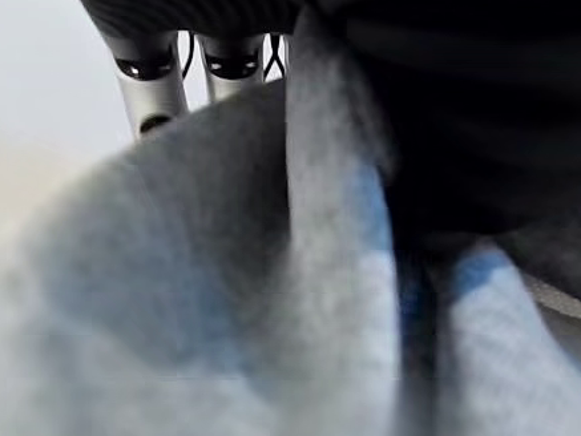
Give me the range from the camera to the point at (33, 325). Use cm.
6.4cm.
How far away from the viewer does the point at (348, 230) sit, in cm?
6.7cm.
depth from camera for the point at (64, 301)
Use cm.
6.7cm.
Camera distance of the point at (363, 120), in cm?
7.0cm.
